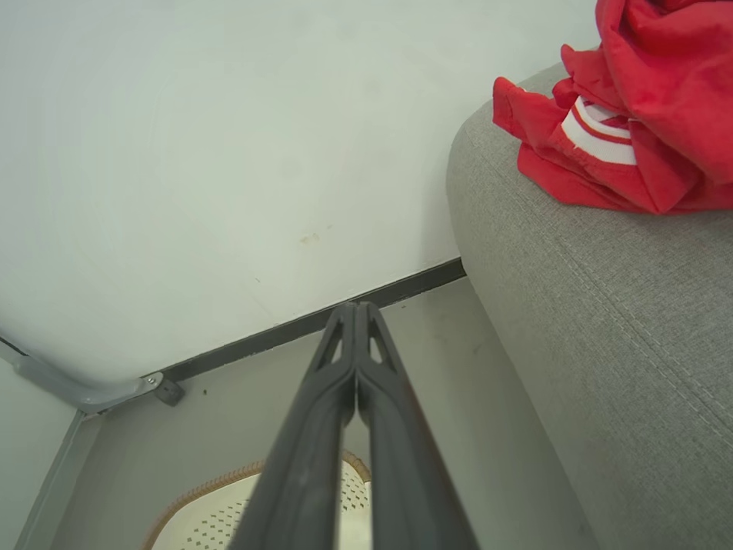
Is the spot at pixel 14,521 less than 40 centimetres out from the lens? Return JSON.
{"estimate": false}

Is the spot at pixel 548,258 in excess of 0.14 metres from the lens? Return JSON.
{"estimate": true}

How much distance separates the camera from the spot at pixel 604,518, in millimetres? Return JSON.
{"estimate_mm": 250}

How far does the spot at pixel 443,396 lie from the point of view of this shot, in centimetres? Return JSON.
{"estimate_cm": 57.4}

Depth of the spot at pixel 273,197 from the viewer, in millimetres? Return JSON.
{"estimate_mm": 605}

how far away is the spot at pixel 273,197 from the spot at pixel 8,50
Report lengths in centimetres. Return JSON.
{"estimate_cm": 35.9}

